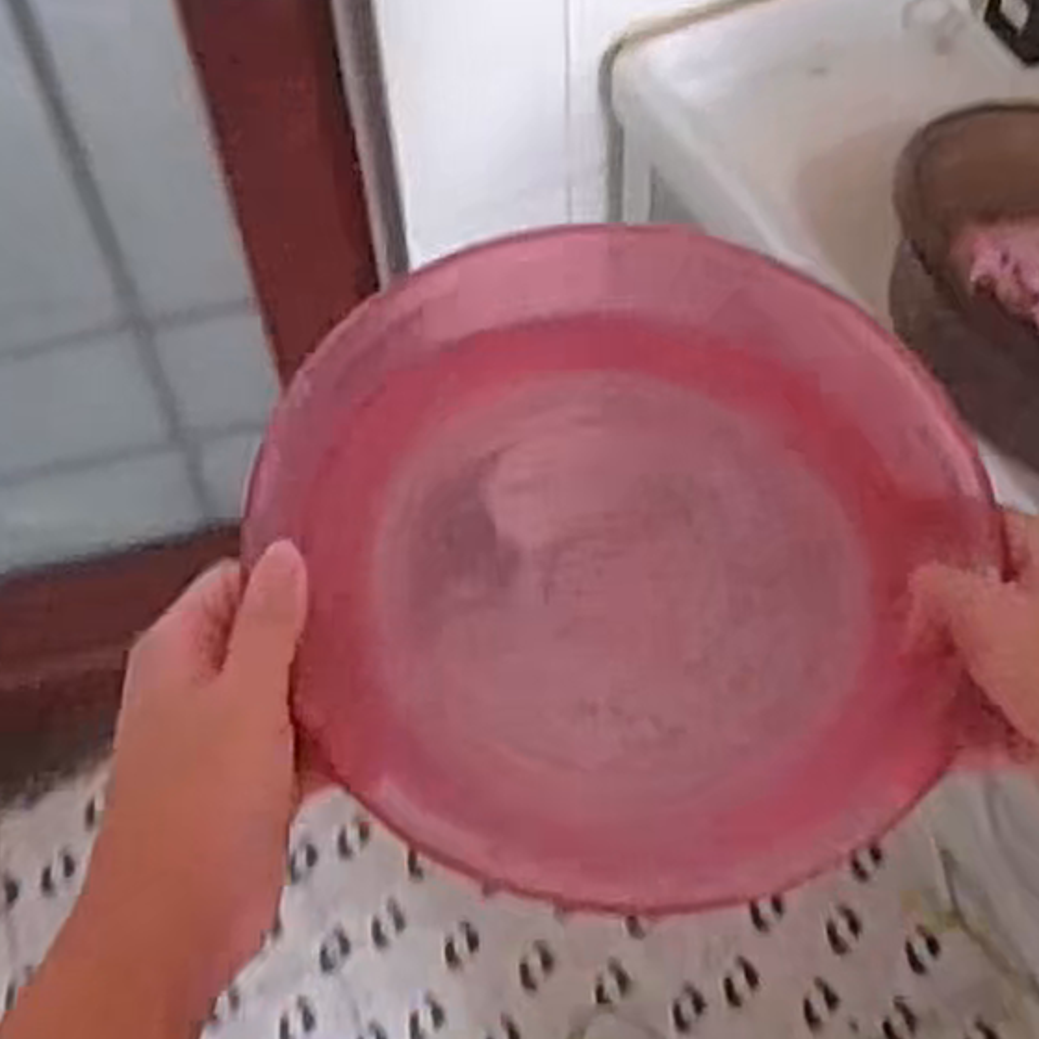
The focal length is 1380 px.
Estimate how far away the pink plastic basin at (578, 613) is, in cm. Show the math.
Edge pixels: (244, 551), (999, 551)
Physical size ≈ 28.1 cm
Size in the image = 999 - 244 = 755 px
Distance from the camera = focal length * physical size / size in the image = 1380 * 28.1 / 755 = 51.4 cm
